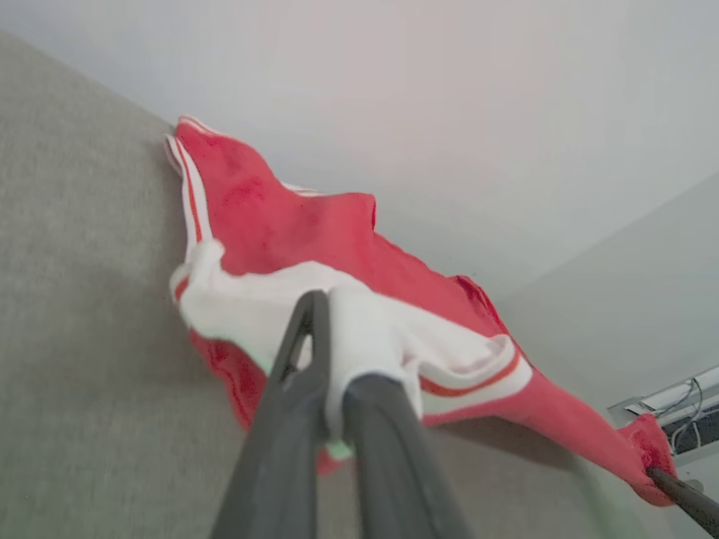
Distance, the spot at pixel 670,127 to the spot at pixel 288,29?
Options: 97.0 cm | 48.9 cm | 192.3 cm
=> 48.9 cm
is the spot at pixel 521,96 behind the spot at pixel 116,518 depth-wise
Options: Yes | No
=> Yes
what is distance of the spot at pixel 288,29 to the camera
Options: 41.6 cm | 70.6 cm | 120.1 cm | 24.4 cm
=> 41.6 cm
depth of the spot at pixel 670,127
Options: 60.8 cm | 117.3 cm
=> 60.8 cm
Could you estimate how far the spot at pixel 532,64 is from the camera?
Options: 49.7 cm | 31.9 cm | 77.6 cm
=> 49.7 cm
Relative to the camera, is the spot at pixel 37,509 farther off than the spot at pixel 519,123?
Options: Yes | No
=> No
